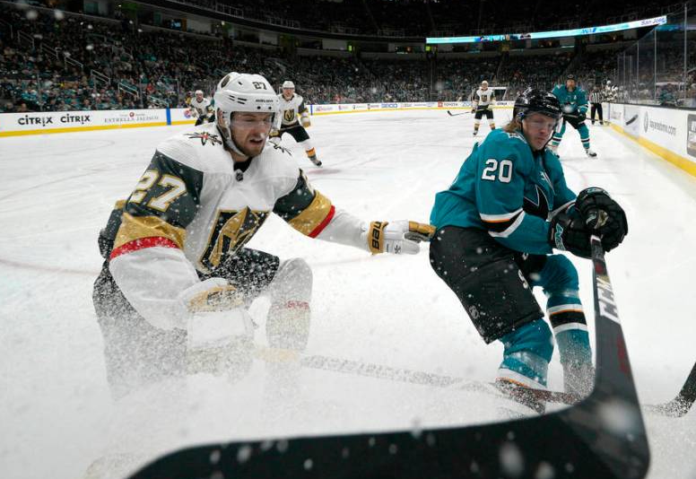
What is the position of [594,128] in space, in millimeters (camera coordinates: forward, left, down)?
(16155, -7397, -3334)

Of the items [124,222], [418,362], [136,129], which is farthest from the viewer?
[136,129]

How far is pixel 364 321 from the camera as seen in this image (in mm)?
2504

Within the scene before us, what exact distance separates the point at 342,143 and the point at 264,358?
10.4m

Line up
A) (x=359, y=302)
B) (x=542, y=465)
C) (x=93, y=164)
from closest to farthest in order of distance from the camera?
(x=542, y=465), (x=359, y=302), (x=93, y=164)

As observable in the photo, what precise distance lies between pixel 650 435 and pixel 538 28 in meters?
40.9

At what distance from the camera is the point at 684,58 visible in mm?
7354

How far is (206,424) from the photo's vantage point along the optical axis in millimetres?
1556

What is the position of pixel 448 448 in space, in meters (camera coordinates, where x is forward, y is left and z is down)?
(0.80, -0.15, 0.31)

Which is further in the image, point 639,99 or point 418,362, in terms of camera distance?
point 639,99

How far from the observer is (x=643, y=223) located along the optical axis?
4370mm

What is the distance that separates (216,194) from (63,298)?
1.59 m

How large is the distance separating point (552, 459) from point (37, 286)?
297cm

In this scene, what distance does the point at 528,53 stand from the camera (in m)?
40.3

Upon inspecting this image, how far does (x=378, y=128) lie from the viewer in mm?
16817

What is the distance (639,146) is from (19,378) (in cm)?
1121

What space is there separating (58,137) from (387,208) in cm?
1125

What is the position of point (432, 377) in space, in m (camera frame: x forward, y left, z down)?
(1.86, -0.29, 0.47)

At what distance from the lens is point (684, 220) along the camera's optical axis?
450 centimetres

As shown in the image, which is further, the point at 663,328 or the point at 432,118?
the point at 432,118

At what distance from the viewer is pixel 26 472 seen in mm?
1412

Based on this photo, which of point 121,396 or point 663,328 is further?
point 663,328

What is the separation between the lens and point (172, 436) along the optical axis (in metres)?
1.49
